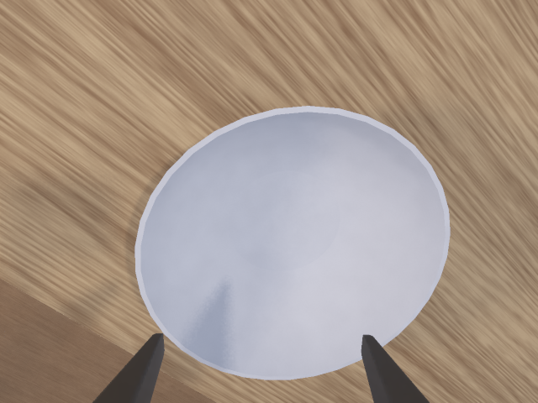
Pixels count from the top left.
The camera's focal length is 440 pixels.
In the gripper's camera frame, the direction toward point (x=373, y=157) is up.
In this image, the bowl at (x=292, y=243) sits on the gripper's right.
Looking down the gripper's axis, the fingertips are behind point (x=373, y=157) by 14.3 centimetres.
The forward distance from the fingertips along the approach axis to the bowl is 16.4 centimetres.
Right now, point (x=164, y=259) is 14.3 centimetres from the gripper tips.
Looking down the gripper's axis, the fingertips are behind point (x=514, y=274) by 19.3 centimetres.
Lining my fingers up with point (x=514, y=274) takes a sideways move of 19.9 centimetres to the right.
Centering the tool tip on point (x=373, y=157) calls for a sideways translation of 6.6 centimetres to the right.
